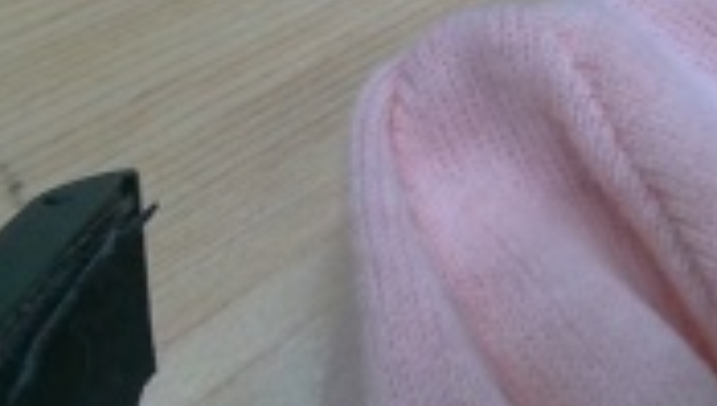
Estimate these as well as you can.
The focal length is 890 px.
point 92,67 depth value:
173 millimetres
depth reading for point 63,116:
168 millimetres
depth to point 239,260:
157 millimetres
